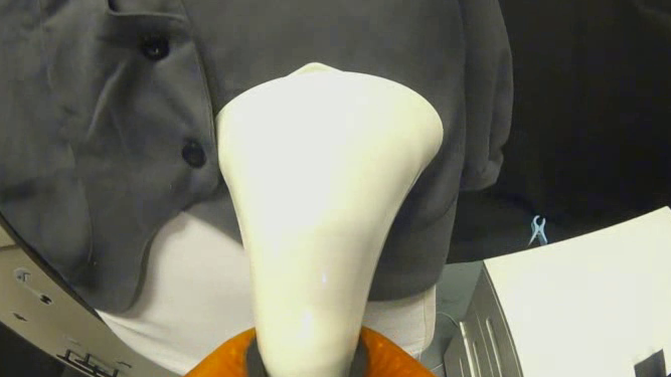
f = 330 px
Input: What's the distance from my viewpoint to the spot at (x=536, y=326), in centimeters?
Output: Approximately 40.9 cm
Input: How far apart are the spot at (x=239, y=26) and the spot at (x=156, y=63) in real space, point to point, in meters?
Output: Approximately 0.055 m
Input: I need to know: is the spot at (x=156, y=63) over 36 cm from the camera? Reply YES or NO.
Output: NO
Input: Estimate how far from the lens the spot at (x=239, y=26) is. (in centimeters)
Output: Approximately 14.8 cm
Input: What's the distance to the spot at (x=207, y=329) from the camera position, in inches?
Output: Approximately 10.0 in
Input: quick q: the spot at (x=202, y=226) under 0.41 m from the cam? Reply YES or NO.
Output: YES
